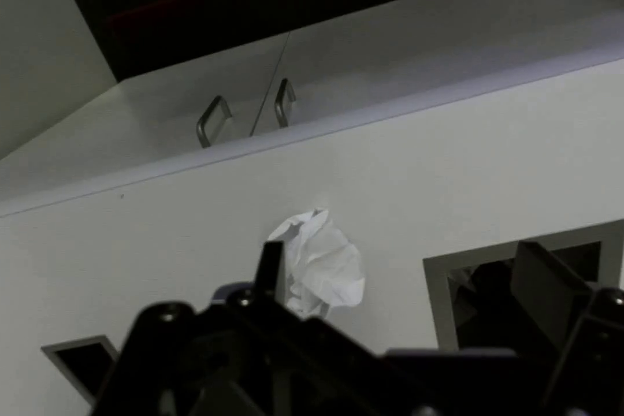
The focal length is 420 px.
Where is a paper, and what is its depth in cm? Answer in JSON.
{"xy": [326, 279], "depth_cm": 32.5}
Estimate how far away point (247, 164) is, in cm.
30.8
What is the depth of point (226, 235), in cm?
34.3
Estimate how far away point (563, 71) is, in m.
0.27
